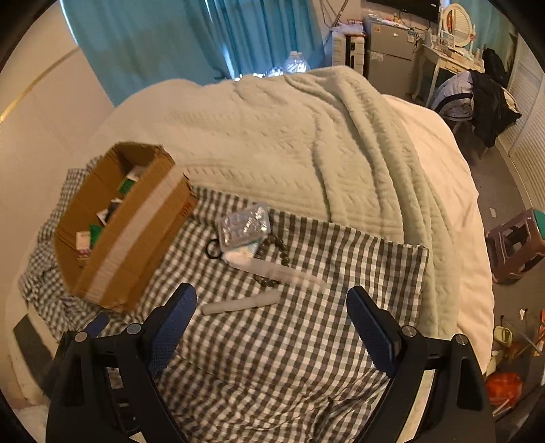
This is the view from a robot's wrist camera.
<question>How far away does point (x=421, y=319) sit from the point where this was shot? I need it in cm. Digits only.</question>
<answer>22.8</answer>
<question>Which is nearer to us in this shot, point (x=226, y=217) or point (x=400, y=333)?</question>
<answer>point (x=400, y=333)</answer>
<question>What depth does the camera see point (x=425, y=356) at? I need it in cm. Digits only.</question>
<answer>5.1</answer>
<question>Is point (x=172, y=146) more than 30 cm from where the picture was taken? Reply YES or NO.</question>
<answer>YES</answer>
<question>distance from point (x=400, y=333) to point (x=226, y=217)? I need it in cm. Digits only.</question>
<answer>33.1</answer>
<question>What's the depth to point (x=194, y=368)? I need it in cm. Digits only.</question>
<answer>25.8</answer>
